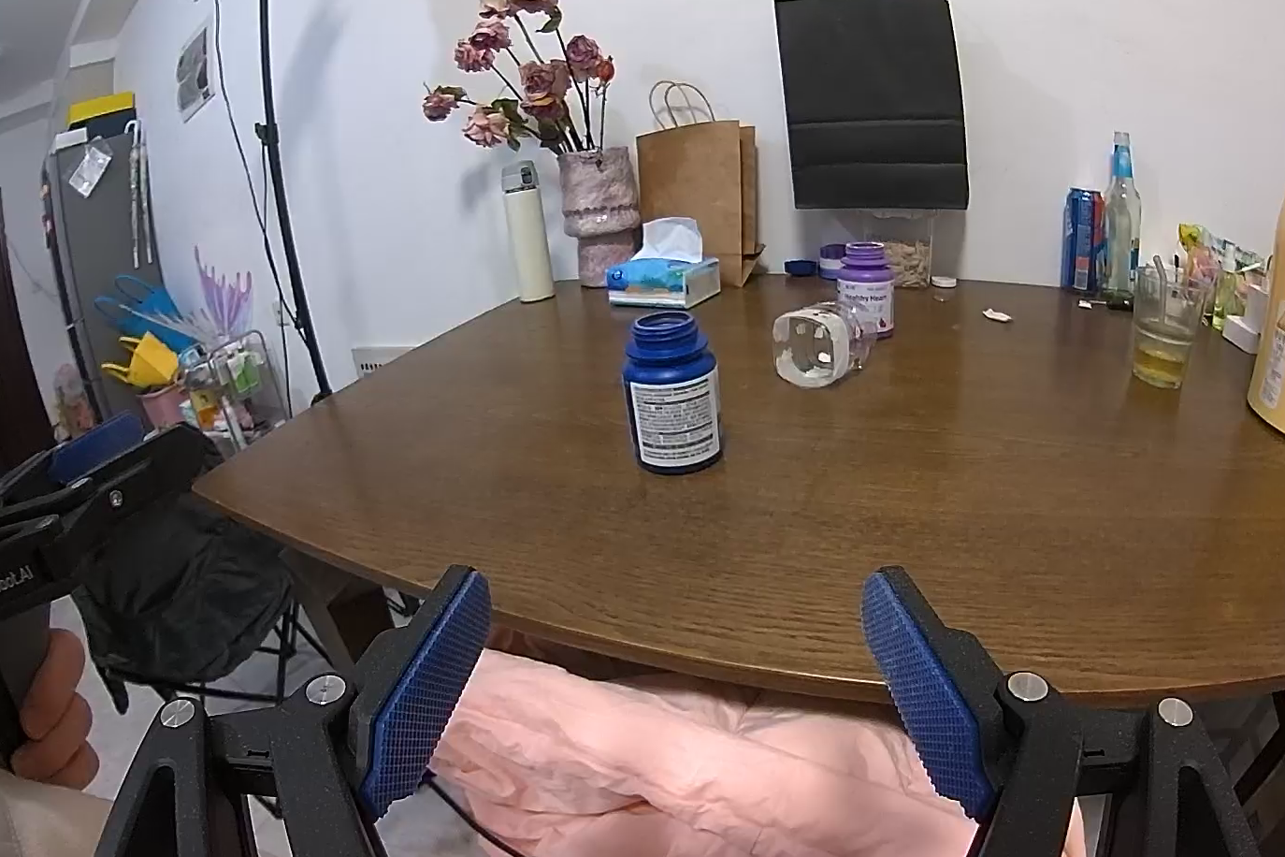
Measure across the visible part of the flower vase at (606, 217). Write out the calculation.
Real size ≈ 12.4 cm
Endpoints: (564, 221), (639, 214)
Apparent size = √((639 - 564)² + (221 - 214)²) = 75 px
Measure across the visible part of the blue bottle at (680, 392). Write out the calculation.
Real size ≈ 6.0 cm
Endpoints: (624, 396), (718, 390)
Apparent size = √((718 - 624)² + (396 - 390)²) = 94 px
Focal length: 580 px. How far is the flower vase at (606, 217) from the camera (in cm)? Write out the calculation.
Depth = focal length × real size / apparent size = 580 × 12.4 / 75 = 95.9 cm
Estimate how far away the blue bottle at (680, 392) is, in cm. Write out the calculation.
Depth = focal length × real size / apparent size = 580 × 6.0 / 94 = 37.0 cm
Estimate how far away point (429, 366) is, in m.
0.662
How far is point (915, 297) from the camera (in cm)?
73.3
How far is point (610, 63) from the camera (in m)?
0.688
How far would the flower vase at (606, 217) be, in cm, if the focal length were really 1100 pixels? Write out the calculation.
Depth = focal length × real size / apparent size = 1100 × 12.4 / 75 = 181.9 cm
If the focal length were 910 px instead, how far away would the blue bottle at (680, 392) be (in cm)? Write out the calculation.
Depth = focal length × real size / apparent size = 910 × 6.0 / 94 = 58.1 cm
